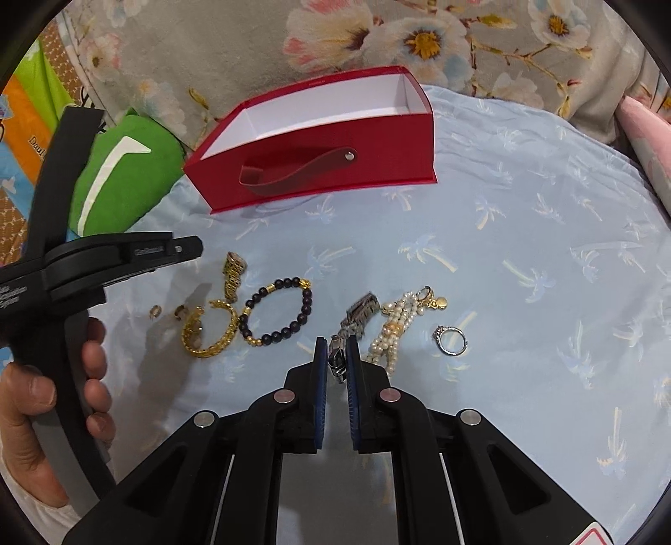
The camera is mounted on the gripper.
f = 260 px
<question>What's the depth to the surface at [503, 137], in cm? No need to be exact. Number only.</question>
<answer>31</answer>
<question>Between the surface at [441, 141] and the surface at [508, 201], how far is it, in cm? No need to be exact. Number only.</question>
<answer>16</answer>
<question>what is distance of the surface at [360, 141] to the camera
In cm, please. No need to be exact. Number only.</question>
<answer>25</answer>
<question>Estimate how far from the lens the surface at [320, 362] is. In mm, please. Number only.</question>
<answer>97</answer>
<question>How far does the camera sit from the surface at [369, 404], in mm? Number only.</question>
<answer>75</answer>
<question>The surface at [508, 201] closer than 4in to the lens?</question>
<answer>nope</answer>
